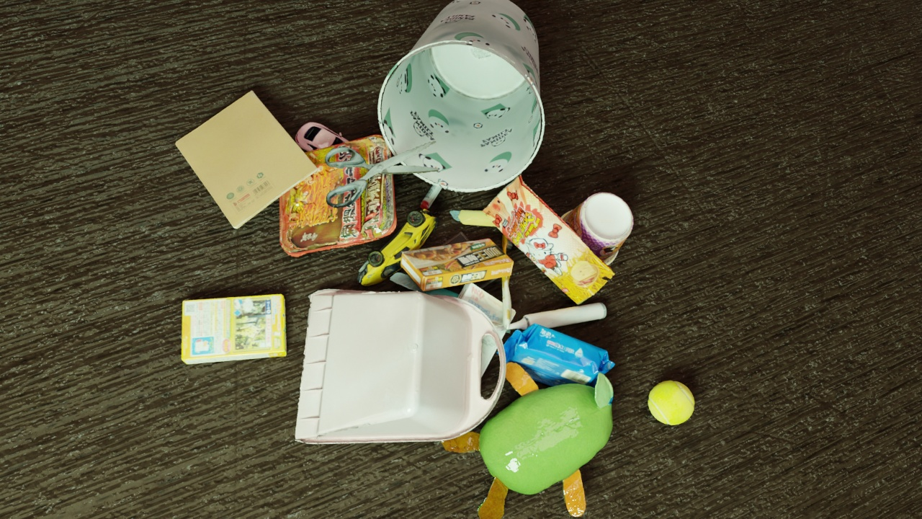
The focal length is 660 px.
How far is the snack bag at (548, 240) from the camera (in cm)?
100.6
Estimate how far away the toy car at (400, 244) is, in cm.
99.8
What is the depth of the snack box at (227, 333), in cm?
94.2
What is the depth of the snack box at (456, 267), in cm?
97.7
